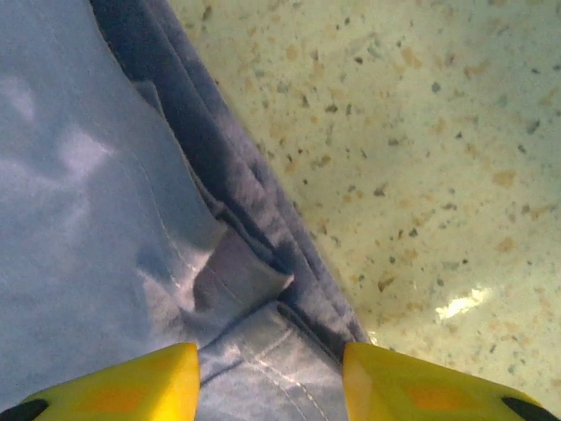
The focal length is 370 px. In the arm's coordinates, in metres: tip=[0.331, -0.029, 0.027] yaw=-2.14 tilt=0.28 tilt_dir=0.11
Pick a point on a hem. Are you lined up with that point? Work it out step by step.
Hem: pixel (264, 353)
Going straight down, the gripper lands at: (275, 343)
Error right in the image ≈ -0.004 m
Error up in the image ≈ -0.004 m
Image right, in the arm's axes = (cos(yaw), sin(yaw)) = (cos(-2.14), sin(-2.14)) = (-0.539, -0.842)
Image up, in the arm's axes = (-sin(yaw), cos(yaw)) = (0.842, -0.539)
Move = error right * image right + error up * image up = -0.004 * (-0.539, -0.842) + (-0.004) * (0.842, -0.539) = (-0.001, 0.006) m
Goal = tip + move = (0.331, -0.029) + (-0.001, 0.006) = (0.330, -0.023) m
Distance to move = sqrt((-0.001)^2 + 0.006^2) = 0.006 m
Lined up (within 0.02 m)? 0.006 < 0.02, so yes
